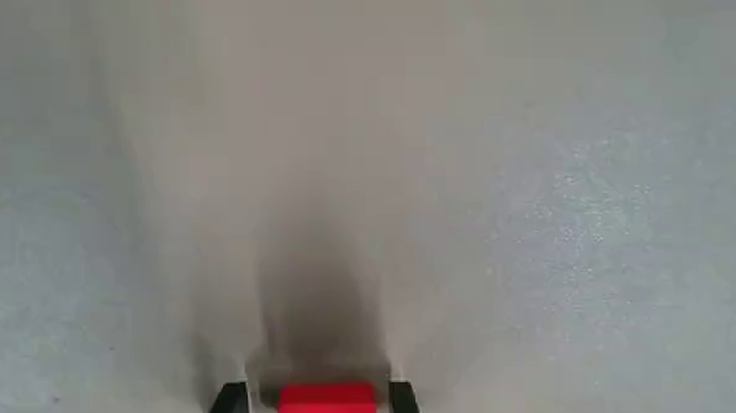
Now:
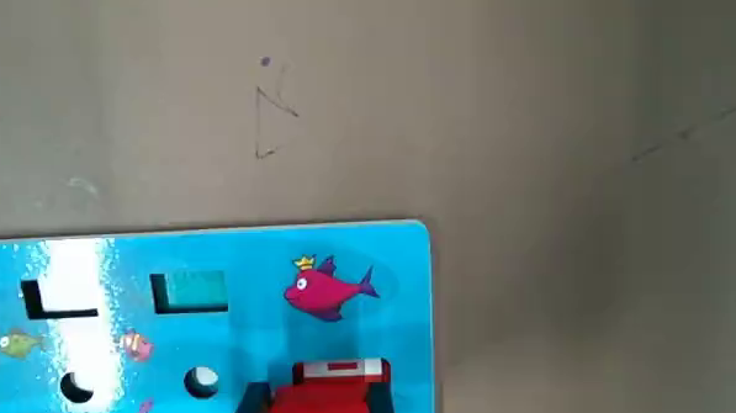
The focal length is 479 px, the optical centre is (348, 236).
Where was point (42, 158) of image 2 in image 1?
out of view
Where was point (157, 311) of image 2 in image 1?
out of view
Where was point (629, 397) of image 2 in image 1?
out of view
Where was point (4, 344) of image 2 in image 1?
out of view
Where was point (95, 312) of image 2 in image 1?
out of view
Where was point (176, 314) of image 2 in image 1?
out of view
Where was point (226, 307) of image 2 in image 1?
out of view
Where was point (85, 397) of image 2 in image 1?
out of view
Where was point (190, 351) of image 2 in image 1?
out of view
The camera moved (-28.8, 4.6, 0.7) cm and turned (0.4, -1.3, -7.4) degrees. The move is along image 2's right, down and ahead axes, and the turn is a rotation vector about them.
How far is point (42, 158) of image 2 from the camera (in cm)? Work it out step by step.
Same point in image 1: out of view, so can't triangulate
Estimated depth ≈ 15.6 cm
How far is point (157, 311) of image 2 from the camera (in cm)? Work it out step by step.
Same point in image 1: out of view, so can't triangulate
Estimated depth ≈ 16.5 cm
